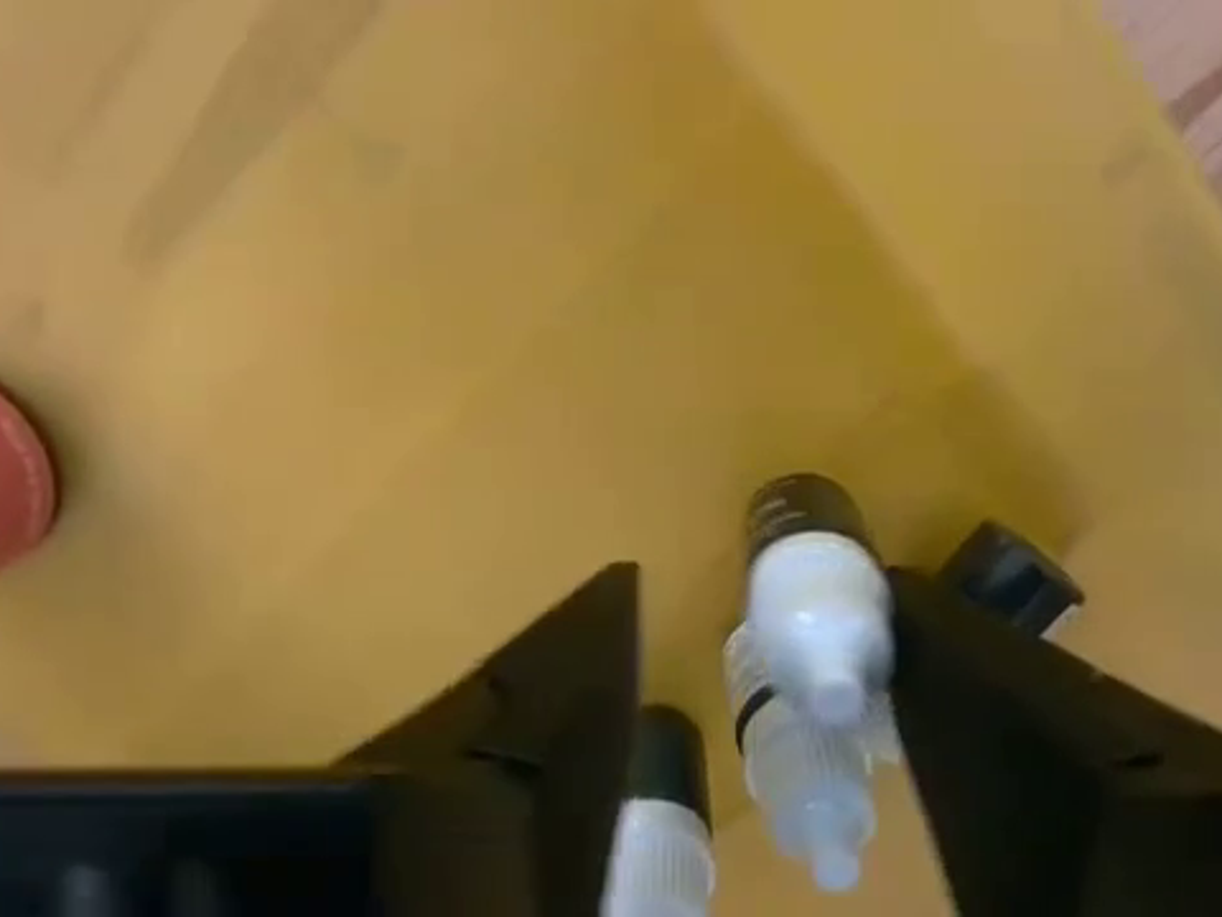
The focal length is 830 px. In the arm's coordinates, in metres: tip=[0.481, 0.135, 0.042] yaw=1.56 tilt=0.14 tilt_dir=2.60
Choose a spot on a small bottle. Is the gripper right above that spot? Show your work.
Small bottle: pixel (815, 584)
Going straight down, the gripper lands at: (778, 609)
Error right in the picture ~ 0.003 m
Error up in the picture ~ 0.009 m
Picture right, in the arm's axes = (cos(yaw), sin(yaw)) = (cos(1.56), sin(1.56)) = (0.011, 1.000)
Picture up, in the arm's axes = (-sin(yaw), cos(yaw)) = (-1.000, 0.011)
Move = error right * picture right + error up * picture up = 0.003 * (0.011, 1.000) + 0.009 * (-1.000, 0.011) = (-0.009, 0.003) m
Goal = tip + move = (0.481, 0.135) + (-0.009, 0.003) = (0.472, 0.138) m
Length of the move = sqrt((-0.009)**2 + 0.003**2) = 0.009 m
Lined up (within 0.02 m)? 0.009 < 0.02, so yes
